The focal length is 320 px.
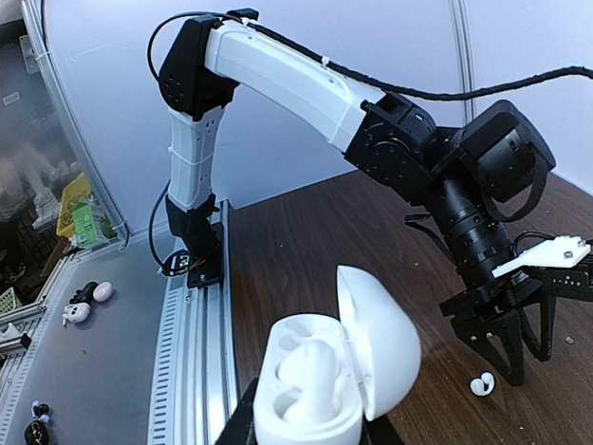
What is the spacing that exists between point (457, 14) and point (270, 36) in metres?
0.694

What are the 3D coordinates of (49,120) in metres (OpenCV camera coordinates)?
(-0.668, -0.273, 0.664)

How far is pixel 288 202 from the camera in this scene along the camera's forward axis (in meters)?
0.719

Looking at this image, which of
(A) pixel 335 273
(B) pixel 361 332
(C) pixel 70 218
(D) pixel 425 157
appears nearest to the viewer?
(B) pixel 361 332

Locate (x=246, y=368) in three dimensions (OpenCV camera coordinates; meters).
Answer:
(-0.065, 0.187, 0.381)

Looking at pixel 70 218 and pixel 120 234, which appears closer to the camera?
pixel 120 234

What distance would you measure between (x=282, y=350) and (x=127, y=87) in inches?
29.23

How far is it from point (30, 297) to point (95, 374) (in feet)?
9.249

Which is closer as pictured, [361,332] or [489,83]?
[361,332]

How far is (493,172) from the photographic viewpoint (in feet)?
0.703

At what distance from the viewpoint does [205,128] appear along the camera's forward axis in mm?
396

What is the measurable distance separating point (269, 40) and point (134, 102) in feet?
1.695

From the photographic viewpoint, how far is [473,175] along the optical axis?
9.04 inches

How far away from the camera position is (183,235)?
1.831 ft

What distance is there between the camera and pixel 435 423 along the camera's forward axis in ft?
0.853

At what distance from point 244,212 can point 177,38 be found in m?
0.483

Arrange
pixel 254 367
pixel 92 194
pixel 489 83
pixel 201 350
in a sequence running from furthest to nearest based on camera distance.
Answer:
pixel 92 194
pixel 489 83
pixel 201 350
pixel 254 367

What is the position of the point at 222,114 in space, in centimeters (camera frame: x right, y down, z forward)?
(-9.8, -14.3, 40.4)

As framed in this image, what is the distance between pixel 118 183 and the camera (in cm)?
72.2

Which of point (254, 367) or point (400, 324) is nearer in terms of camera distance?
point (400, 324)

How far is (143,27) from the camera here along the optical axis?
0.562m

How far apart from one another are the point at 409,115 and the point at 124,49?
64.8 cm

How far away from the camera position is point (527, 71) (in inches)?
21.18
